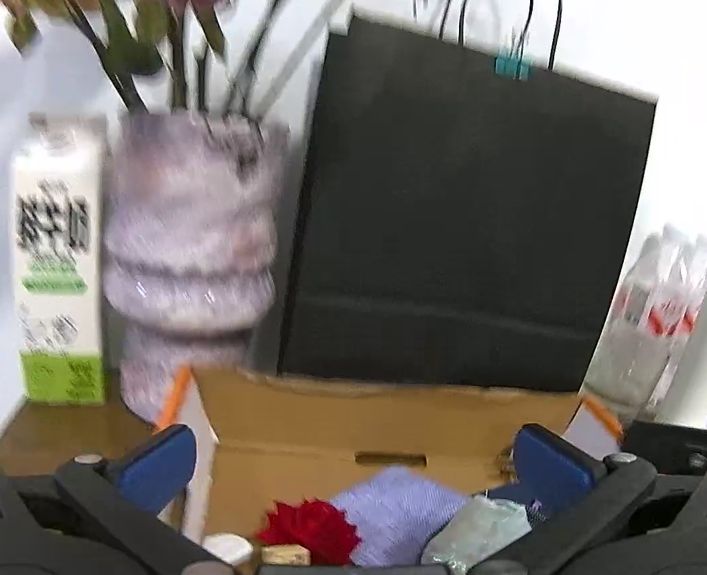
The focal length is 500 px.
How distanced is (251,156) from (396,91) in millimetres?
108

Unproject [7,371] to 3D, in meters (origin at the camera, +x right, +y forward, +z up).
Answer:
(-0.387, 0.456, -0.090)

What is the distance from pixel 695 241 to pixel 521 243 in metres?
0.31

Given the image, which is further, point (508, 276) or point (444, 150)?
point (508, 276)

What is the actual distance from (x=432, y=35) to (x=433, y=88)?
0.04 m

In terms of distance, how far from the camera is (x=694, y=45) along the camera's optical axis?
430 mm

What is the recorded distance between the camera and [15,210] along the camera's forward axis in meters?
0.31

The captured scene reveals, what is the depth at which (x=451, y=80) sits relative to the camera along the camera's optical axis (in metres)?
0.33

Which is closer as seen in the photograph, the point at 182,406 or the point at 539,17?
the point at 182,406

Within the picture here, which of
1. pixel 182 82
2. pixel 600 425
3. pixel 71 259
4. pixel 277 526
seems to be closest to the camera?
pixel 277 526

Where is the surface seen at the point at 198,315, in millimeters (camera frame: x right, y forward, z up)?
(-106, 330, -18)

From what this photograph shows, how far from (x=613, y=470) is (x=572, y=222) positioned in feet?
1.01

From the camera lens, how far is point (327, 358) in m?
0.37

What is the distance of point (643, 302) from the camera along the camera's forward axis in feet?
1.59

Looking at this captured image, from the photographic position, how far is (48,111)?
385mm

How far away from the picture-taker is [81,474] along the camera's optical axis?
3.23 inches

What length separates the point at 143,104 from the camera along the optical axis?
302mm

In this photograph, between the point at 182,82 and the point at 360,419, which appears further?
the point at 360,419

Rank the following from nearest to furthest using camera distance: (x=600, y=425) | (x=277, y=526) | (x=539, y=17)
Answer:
(x=277, y=526) → (x=600, y=425) → (x=539, y=17)

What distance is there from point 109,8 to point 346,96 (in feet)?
0.56

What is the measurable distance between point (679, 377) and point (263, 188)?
43.2 centimetres

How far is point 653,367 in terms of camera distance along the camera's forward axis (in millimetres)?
464

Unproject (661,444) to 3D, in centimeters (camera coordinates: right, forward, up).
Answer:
(11.4, 15.3, -5.7)
